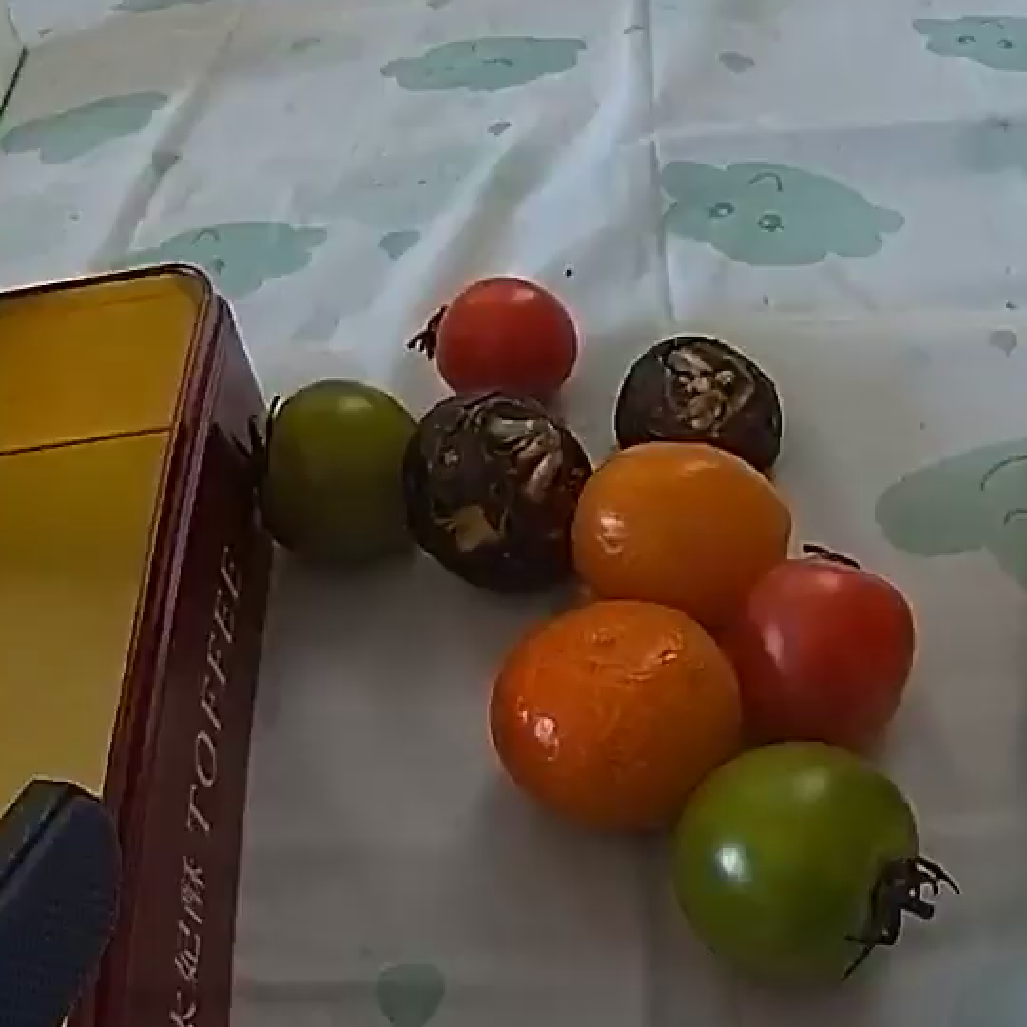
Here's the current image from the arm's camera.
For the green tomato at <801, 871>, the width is 43 mm.
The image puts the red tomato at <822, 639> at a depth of 223 mm.
